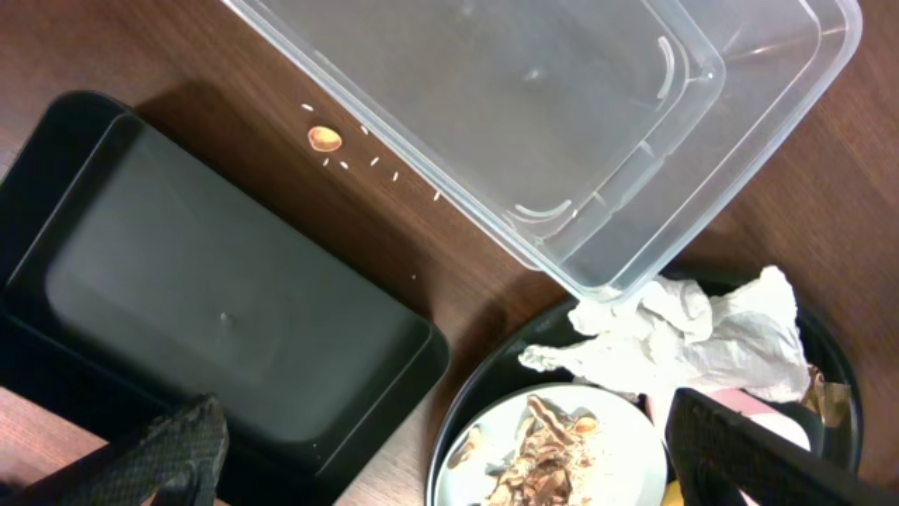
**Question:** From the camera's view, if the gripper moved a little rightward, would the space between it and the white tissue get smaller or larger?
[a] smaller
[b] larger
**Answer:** [a] smaller

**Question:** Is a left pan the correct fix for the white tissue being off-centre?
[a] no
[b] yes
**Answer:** [a] no

